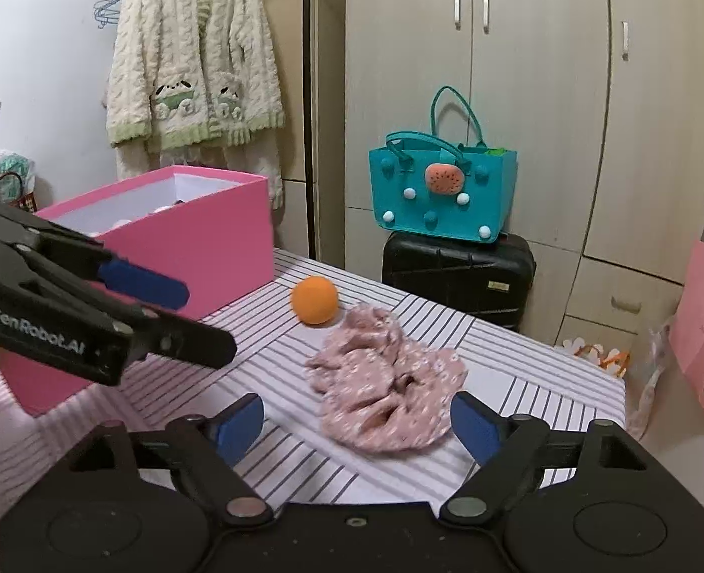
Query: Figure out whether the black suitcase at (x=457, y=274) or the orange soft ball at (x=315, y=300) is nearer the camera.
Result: orange soft ball
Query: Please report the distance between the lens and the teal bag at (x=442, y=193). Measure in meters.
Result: 0.763
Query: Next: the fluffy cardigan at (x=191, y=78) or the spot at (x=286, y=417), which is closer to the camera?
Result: spot at (x=286, y=417)
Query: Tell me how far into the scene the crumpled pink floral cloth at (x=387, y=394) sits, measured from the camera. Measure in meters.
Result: 0.203
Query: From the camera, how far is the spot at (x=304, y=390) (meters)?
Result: 0.253
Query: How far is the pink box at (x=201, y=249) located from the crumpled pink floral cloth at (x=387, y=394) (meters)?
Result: 0.203
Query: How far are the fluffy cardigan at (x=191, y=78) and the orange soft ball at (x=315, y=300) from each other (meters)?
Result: 0.916
